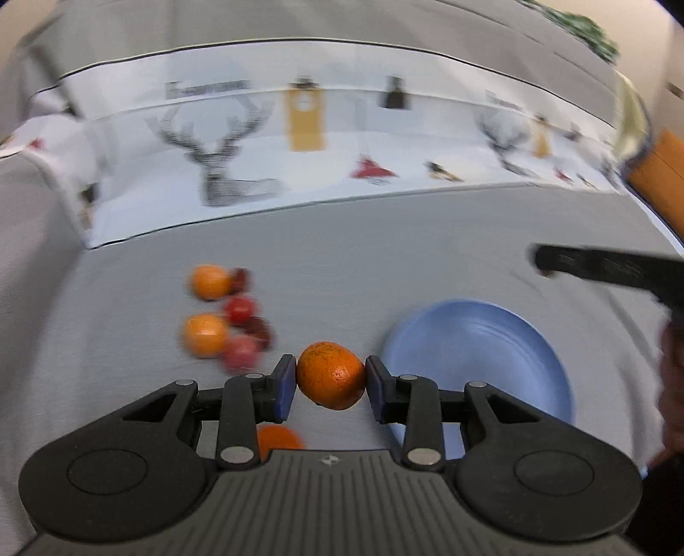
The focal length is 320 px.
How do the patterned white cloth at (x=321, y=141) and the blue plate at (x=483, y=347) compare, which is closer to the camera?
the blue plate
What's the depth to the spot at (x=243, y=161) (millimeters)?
approx. 460 mm
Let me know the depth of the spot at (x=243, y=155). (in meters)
approx. 0.459 m
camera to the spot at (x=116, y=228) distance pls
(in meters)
approx. 0.366 m
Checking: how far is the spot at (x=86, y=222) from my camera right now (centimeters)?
approx. 32.7 cm
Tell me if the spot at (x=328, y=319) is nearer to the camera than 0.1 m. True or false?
false
